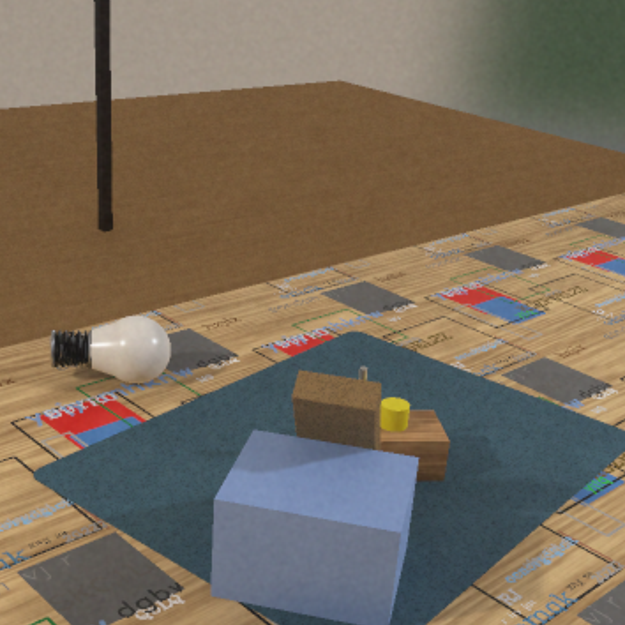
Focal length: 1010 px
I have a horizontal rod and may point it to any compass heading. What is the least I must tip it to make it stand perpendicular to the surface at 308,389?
Around 57°.

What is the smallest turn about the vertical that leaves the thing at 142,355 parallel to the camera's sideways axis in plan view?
Around 8°.

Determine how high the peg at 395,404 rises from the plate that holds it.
Around 1.4 cm.

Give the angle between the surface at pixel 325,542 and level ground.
Around 90°.

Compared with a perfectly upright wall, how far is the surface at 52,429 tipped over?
Around 90°.

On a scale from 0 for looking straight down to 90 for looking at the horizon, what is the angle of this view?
Around 68°.

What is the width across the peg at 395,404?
Around 1.7 cm.

